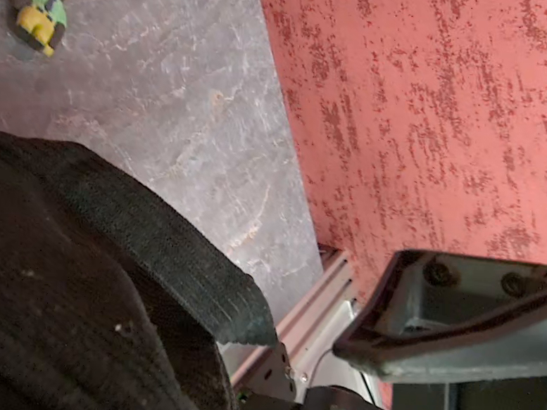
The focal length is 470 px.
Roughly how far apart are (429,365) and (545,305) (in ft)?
0.137

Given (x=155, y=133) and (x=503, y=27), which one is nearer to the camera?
(x=155, y=133)

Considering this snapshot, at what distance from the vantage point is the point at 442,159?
63.8 cm

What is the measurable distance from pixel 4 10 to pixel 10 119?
7.6 cm

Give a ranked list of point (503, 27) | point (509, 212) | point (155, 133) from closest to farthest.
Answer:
point (155, 133) < point (503, 27) < point (509, 212)

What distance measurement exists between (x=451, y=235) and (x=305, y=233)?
179 millimetres

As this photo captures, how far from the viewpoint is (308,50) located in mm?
666

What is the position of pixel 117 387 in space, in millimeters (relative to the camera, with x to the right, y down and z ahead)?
(-26, 28, 76)

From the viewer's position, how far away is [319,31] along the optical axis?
2.139 feet

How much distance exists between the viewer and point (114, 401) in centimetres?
7.5

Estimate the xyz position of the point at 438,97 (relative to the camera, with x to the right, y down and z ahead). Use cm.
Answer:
(18.7, -12.2, 61.6)

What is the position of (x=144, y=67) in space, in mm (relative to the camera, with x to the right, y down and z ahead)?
(-122, -121, 426)

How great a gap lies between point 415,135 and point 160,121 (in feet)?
1.130

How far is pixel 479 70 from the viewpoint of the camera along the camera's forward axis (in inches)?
23.12

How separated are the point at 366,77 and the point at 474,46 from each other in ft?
0.400

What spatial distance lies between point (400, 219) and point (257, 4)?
0.327 metres

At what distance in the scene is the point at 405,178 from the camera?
0.666 meters

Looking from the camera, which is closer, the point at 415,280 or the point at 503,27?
the point at 415,280

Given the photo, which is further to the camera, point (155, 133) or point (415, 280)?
point (155, 133)

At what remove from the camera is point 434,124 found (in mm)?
628

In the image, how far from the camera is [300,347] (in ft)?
2.020

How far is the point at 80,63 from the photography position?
14.31 inches

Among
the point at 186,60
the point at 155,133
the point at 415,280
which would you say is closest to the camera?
the point at 415,280
